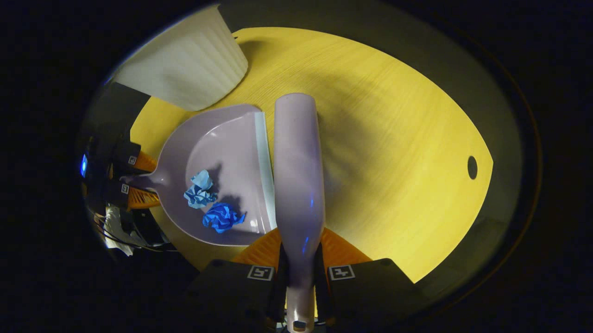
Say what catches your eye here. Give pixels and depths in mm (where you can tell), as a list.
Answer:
- bin (186, 70)
- dustpan (227, 153): 196 mm

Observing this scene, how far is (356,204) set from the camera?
6.53 inches

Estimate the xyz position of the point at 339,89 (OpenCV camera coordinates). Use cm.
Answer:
(6.0, -13.3, 17.8)

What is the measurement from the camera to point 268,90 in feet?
0.620

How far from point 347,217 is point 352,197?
1.10 inches

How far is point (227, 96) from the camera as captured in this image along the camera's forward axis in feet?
0.653

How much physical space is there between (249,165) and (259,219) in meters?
0.085

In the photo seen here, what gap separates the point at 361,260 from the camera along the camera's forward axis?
0.076 m

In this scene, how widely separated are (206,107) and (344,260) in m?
0.293

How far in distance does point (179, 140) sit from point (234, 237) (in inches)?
7.60

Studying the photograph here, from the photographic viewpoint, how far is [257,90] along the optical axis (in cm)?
19.1

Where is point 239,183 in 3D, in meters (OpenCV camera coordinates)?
(-0.080, 0.021, 0.191)

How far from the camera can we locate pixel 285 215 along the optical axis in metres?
0.099

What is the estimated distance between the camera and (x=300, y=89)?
0.605 feet

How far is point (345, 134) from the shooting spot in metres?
0.173
